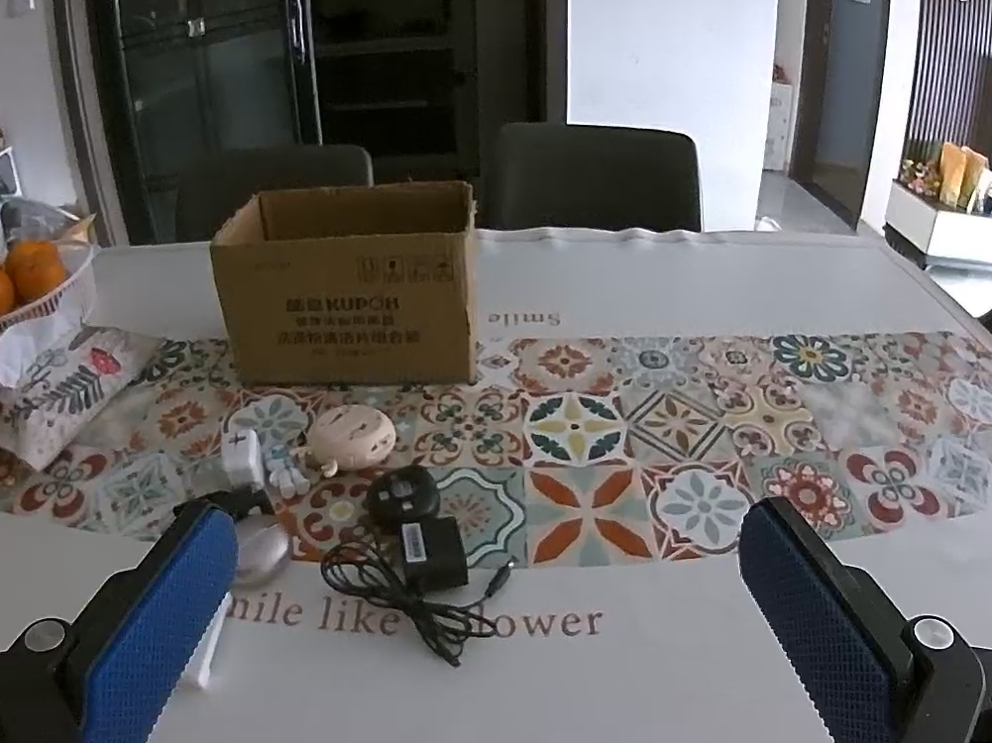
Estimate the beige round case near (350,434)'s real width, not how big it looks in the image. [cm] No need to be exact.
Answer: Best guess: 7 centimeters.
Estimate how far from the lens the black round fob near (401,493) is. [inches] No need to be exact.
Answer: Estimated at 17 inches.
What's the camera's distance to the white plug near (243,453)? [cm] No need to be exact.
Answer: Close to 43 centimeters.
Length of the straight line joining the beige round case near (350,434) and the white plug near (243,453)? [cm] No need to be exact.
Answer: Around 9 centimeters.
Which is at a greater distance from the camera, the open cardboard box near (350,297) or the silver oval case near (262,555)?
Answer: The open cardboard box.
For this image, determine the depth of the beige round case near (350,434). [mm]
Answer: Roughly 465 millimeters.
